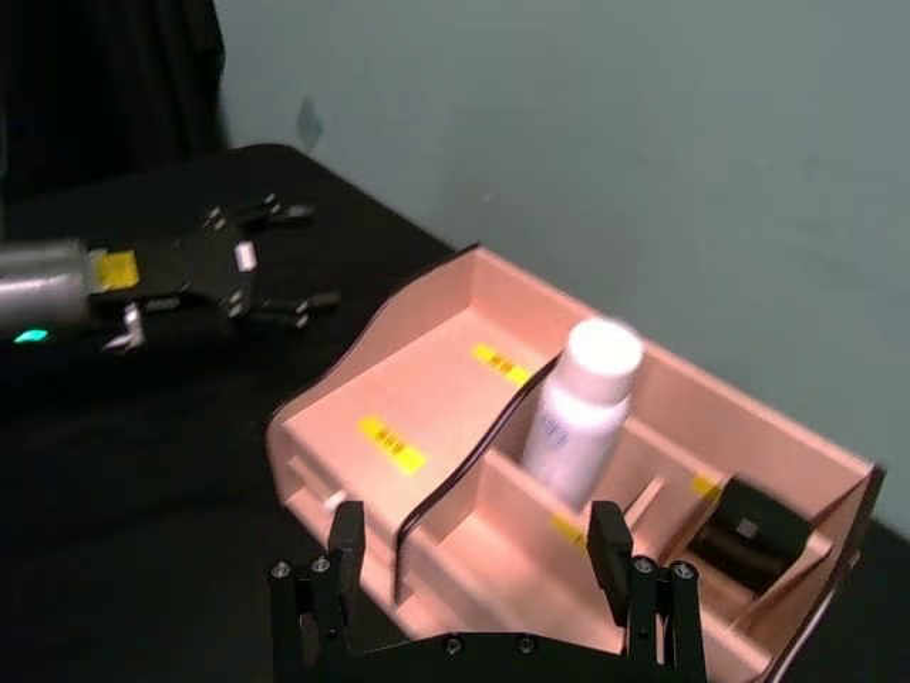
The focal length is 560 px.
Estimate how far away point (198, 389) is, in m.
0.46
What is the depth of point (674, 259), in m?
0.47
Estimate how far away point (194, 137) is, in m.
0.91
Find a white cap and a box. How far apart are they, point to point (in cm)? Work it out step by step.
White cap: at (602, 356), depth ~ 25.2 cm
Box: at (413, 430), depth ~ 34.4 cm
Gap in the image plane ~ 10.3 cm
Depth gap = 34.4 - 25.2 = 9.2 cm
Straight-line distance = sqrt(gap in the image plane**2 + depth gap**2) = sqrt(10.3**2 + 9.2**2) = 13.8 cm
